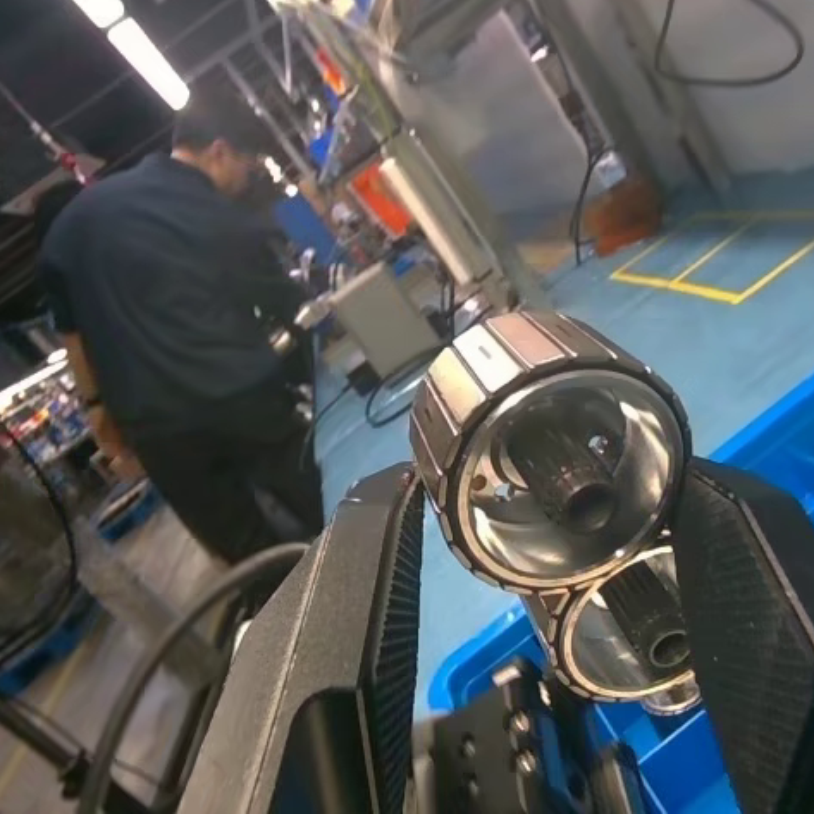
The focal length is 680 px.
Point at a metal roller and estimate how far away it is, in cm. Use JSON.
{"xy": [549, 439], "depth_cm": 9.0}
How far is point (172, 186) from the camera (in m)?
1.278
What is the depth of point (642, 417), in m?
0.090
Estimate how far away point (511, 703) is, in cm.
17.7
